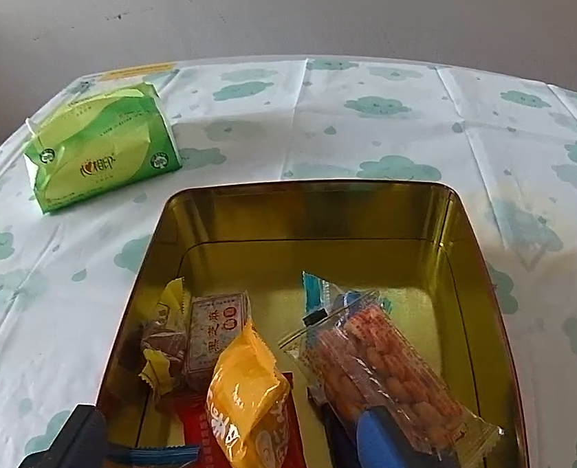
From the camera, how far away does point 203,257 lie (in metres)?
0.277

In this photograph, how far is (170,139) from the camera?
344 millimetres

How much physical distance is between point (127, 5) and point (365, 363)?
1326 mm

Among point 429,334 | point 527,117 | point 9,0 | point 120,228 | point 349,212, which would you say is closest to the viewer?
point 429,334

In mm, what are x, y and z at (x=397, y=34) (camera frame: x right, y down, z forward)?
(310, -558, 1058)

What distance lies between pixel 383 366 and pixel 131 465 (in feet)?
0.422

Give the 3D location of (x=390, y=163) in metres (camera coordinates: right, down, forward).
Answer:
(0.085, -0.060, 0.346)

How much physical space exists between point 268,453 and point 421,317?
0.127 metres

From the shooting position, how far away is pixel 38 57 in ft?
4.140

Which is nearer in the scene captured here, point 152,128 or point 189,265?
point 189,265

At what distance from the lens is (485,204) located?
0.305m

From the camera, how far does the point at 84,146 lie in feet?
1.068

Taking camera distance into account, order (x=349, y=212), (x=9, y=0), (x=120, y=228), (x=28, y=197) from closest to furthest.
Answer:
(x=349, y=212), (x=120, y=228), (x=28, y=197), (x=9, y=0)

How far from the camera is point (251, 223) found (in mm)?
268

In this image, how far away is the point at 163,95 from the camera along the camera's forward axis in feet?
1.622

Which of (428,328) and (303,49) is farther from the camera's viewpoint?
(303,49)

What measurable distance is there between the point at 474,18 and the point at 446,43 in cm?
11.6

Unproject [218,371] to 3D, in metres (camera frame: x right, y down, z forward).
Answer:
(-0.029, 0.058, 0.172)

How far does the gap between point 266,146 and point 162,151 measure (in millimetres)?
92

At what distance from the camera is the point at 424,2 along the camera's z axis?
98.0 cm

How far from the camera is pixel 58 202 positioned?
0.332 meters

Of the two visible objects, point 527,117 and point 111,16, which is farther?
point 111,16

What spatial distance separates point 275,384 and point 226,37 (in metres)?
1.211
